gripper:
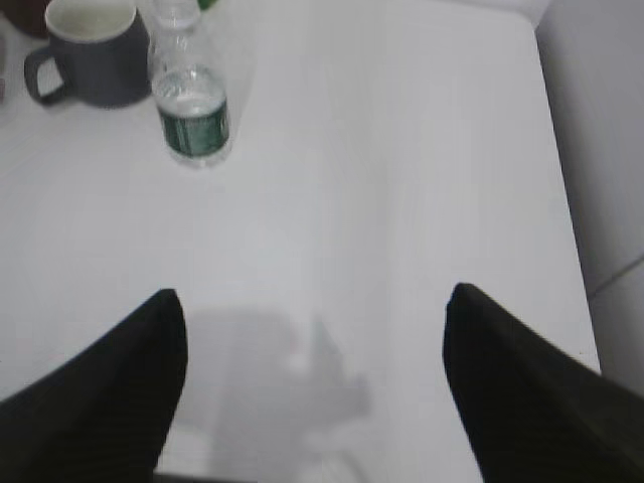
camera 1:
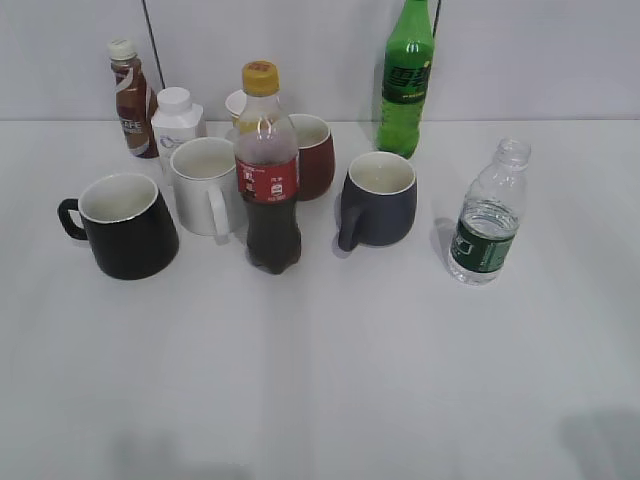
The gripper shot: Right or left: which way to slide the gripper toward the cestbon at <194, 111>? Confirmed: left.
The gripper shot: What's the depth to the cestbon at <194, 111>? 41.6 centimeters, roughly.
